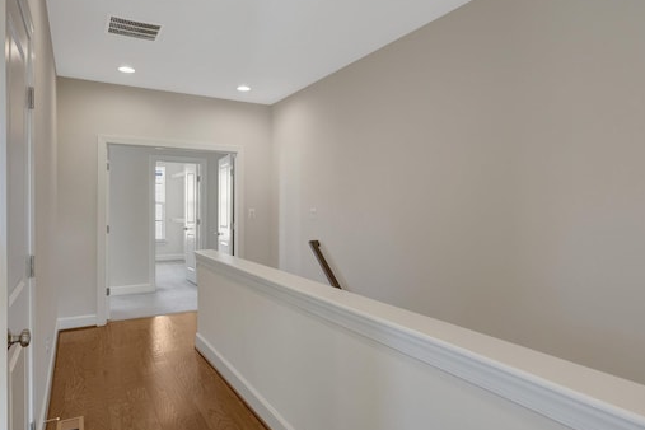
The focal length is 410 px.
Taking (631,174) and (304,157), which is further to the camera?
(304,157)

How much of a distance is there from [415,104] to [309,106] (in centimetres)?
172

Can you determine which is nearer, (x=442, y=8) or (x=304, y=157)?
(x=442, y=8)

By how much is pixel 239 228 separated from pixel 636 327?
4211 mm

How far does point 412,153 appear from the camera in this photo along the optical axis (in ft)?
10.6

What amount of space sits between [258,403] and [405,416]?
1.39 metres

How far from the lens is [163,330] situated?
14.4ft

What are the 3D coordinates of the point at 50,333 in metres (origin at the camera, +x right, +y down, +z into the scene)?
(-2.01, 0.88, 3.09)

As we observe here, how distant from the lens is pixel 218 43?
136 inches

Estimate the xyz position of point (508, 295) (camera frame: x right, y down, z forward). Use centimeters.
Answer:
(113, 49, 249)

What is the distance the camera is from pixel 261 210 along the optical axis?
546 cm

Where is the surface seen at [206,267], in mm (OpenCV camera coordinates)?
(-979, 446, 3518)

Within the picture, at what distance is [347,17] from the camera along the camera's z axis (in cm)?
299

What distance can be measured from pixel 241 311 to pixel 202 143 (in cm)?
286

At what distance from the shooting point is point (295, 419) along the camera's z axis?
2.12m

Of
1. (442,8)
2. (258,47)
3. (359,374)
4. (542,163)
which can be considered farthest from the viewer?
(258,47)

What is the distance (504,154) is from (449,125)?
513 millimetres

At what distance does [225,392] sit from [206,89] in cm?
335

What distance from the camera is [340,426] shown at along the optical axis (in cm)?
174

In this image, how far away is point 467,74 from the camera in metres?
2.75

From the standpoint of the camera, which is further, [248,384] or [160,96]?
[160,96]

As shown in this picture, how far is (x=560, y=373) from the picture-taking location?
1.00 m

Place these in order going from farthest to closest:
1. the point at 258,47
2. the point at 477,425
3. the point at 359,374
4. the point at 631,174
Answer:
the point at 258,47 → the point at 631,174 → the point at 359,374 → the point at 477,425
